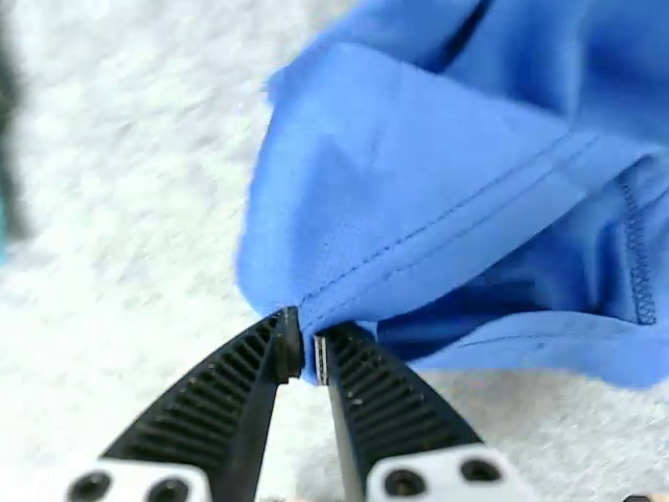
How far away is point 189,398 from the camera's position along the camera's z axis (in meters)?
0.09

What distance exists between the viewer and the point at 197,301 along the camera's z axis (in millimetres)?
233

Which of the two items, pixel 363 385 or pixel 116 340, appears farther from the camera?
pixel 116 340

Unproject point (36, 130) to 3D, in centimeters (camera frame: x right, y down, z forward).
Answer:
(-12.0, -4.8, 20.0)

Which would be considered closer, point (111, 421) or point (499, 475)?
point (499, 475)

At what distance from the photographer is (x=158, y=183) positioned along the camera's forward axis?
0.687ft

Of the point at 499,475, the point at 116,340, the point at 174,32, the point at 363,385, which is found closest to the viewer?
the point at 499,475

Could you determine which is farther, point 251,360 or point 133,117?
point 133,117

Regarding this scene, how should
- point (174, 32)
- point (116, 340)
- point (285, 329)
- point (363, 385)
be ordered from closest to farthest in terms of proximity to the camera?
point (363, 385)
point (285, 329)
point (174, 32)
point (116, 340)

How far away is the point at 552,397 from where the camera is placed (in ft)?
0.86

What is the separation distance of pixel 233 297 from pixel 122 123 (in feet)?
0.30

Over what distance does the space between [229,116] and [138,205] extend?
58mm

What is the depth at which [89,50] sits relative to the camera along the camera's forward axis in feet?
0.62

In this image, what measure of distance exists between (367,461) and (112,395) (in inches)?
8.49

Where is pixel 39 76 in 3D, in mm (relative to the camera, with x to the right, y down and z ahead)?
(-114, -68, 192)

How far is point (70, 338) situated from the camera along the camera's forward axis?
24.0 cm

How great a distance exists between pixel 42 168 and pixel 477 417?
0.25 metres

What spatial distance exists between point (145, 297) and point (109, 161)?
0.07 meters

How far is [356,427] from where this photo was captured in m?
0.09

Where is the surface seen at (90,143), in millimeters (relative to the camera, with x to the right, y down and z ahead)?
(-98, -43, 203)

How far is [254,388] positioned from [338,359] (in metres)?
0.02

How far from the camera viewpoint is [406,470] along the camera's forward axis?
7.4 centimetres

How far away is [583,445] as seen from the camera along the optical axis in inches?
10.83
